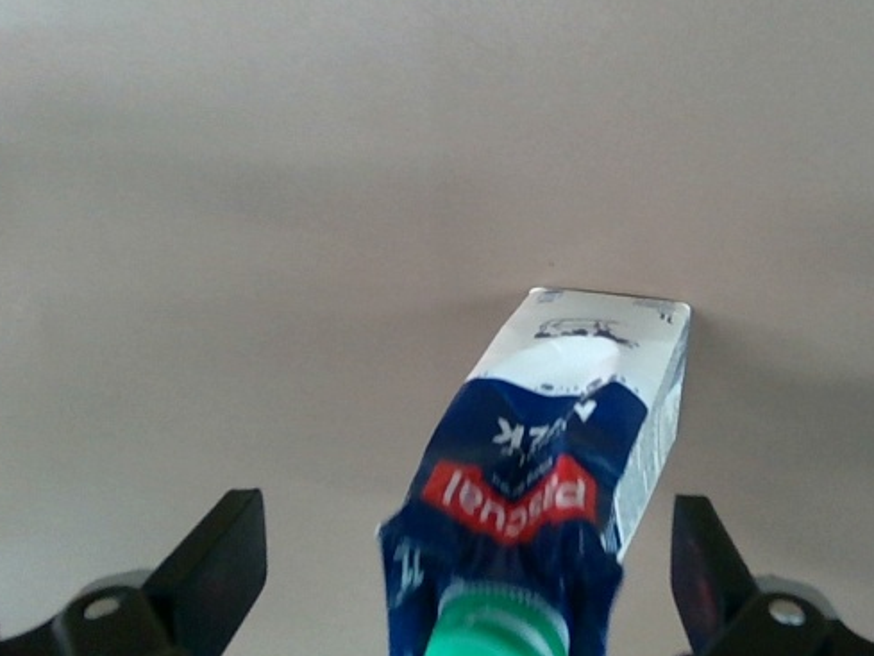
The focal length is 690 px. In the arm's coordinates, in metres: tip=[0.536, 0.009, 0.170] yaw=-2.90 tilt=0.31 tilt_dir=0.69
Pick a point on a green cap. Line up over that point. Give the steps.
Green cap: pixel (499, 637)
Going straight down, the gripper lands at: (518, 437)
Offset right in the picture ~ 0.012 m (measured in the arm's xy plane; from this camera angle, the point appears left of the landing spot)
Offset up in the picture ~ -0.014 m
Picture right, in the arm's axes = (cos(yaw), sin(yaw)) = (cos(-2.90), sin(-2.90)) = (-0.971, -0.239)
Picture up, in the arm's axes = (-sin(yaw), cos(yaw)) = (0.239, -0.971)
Move = offset right * picture right + offset up * picture up = 0.012 * (-0.971, -0.239) + (-0.014) * (0.239, -0.971) = (-0.015, 0.011) m
New position = tip + move = (0.536, 0.009) + (-0.015, 0.011) = (0.521, 0.020) m
Length of the move = sqrt((-0.015)**2 + 0.011**2) = 0.019 m
Lined up already (within 0.02 m)? 0.019 < 0.02, so yes
